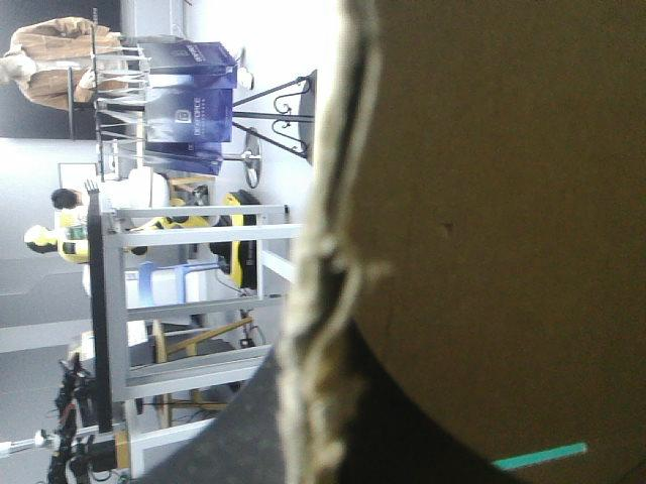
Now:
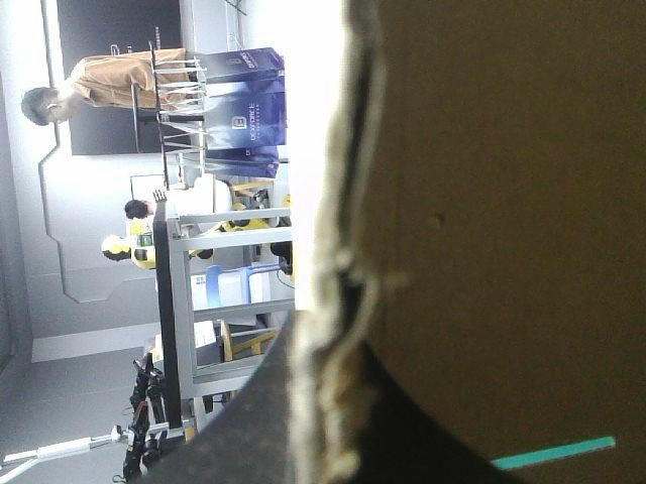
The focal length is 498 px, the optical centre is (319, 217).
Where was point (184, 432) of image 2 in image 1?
[114, 436]
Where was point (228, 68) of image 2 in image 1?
[173, 59]
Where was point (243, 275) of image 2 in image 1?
[179, 273]
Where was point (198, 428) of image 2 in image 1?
[129, 431]
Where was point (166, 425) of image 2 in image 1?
[94, 428]
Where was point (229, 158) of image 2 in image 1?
[170, 152]
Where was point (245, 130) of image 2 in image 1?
[189, 124]
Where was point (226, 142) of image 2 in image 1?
[168, 135]
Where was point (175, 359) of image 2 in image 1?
[106, 359]
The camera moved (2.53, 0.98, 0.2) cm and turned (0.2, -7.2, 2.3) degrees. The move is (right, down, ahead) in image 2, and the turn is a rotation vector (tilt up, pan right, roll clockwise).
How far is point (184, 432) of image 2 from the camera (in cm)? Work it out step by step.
In image 1: (114, 436)
Lens distortion: small
Corrected for the turn = (114, 436) rotated by (-0.2, 7.2, -2.3) degrees = (192, 436)
Disparity in x = 192 - 184 = 8 px, too small to triangulate
Estimated depth ~ 152.2 cm
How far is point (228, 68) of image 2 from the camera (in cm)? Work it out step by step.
In image 1: (173, 59)
Lens distortion: small
Corrected for the turn = (173, 59) rotated by (-0.2, 7.2, -2.3) degrees = (233, 70)
Disparity in x = 233 - 228 = 5 px, too small to triangulate
Estimated depth ~ 201.8 cm
